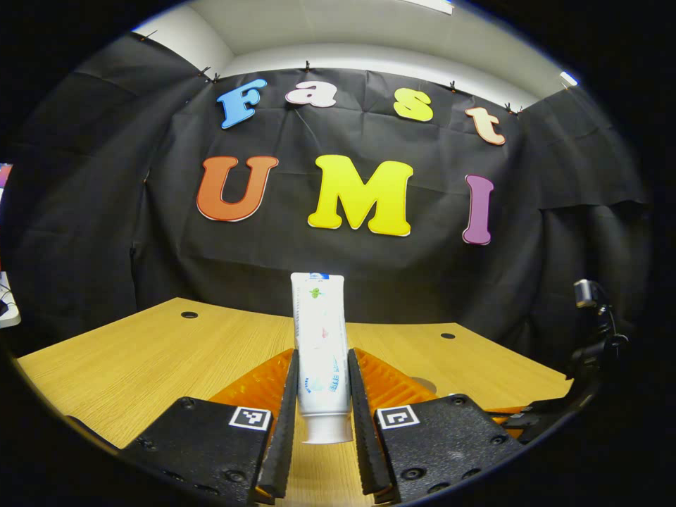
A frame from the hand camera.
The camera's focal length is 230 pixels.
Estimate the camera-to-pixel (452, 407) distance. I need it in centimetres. 5.9 centimeters
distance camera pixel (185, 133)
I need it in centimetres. 63.3 centimeters
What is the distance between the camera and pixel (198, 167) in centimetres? 67.2 centimeters
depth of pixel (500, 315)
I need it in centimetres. 71.1 centimeters
